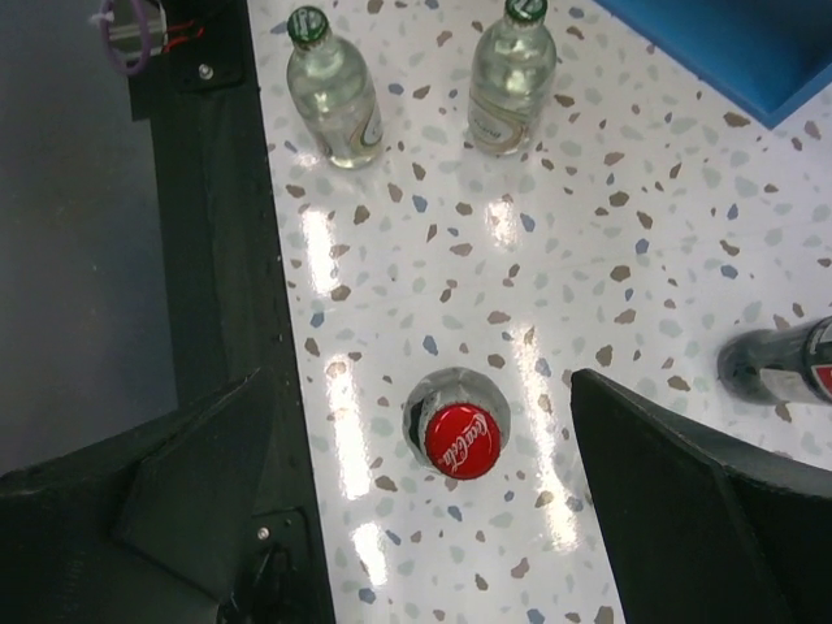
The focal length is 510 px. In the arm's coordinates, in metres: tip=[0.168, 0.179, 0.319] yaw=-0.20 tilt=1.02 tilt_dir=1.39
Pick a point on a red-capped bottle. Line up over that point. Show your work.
Red-capped bottle: at (458, 415)
Where the gripper would land: (430, 387)
Error right in the image: about 0.011 m
Error up in the image: about -0.011 m
Image right, in the arm's axes = (cos(yaw), sin(yaw)) = (cos(-0.20), sin(-0.20)) = (0.980, -0.199)
Image up, in the arm's axes = (-sin(yaw), cos(yaw)) = (0.199, 0.980)
Move = error right * image right + error up * image up = 0.011 * (0.980, -0.199) + (-0.011) * (0.199, 0.980) = (0.009, -0.013) m
New position = tip + move = (0.168, 0.179) + (0.009, -0.013) = (0.177, 0.166) m
Length of the move = sqrt(0.009^2 + (-0.013)^2) = 0.016 m
Lined up already (within 0.02 m)? 0.016 < 0.02, so yes
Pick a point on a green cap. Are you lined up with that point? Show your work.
Green cap: at (307, 25)
Where the gripper would land: (430, 387)
Error right in the image: about -0.081 m
Error up in the image: about 0.234 m
Image right, in the arm's axes = (cos(yaw), sin(yaw)) = (cos(-0.20), sin(-0.20)) = (0.980, -0.199)
Image up, in the arm's axes = (-sin(yaw), cos(yaw)) = (0.199, 0.980)
Move = error right * image right + error up * image up = -0.081 * (0.980, -0.199) + 0.234 * (0.199, 0.980) = (-0.033, 0.245) m
New position = tip + move = (0.168, 0.179) + (-0.033, 0.245) = (0.135, 0.424) m
Length of the move = sqrt((-0.033)^2 + 0.245^2) = 0.247 m
Lined up (within 0.02 m)? 0.247 >= 0.02, so no
